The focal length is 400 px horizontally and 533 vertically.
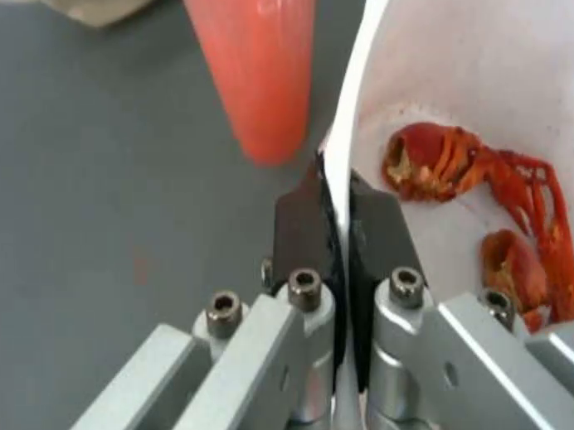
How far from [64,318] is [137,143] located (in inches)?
4.12

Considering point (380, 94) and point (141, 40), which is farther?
point (141, 40)

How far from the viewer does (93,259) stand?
284mm

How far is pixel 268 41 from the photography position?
0.191 m

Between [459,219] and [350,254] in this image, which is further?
[459,219]

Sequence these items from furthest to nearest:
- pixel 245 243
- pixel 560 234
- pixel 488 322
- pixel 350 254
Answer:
pixel 245 243
pixel 560 234
pixel 350 254
pixel 488 322

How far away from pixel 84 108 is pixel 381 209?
287 millimetres

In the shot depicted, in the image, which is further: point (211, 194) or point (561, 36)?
point (211, 194)

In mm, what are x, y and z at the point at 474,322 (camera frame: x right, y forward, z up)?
(35, 74, -15)

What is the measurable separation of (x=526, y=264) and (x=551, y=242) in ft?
0.060

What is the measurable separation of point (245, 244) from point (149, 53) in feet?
0.501

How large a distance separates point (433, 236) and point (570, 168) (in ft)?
0.247

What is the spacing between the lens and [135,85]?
32.2cm

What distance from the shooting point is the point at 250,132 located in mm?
258

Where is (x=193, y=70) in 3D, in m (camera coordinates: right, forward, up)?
(-0.075, 0.321, 0.088)

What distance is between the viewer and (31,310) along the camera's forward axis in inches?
10.94

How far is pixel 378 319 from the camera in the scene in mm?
89

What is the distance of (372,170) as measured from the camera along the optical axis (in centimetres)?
20.0

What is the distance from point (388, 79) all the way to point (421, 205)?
0.177 feet

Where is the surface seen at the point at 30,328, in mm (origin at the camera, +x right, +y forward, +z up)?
(-172, 274, -57)

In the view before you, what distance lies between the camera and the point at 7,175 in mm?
309

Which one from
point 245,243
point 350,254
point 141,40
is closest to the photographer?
point 350,254

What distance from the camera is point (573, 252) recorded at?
199mm
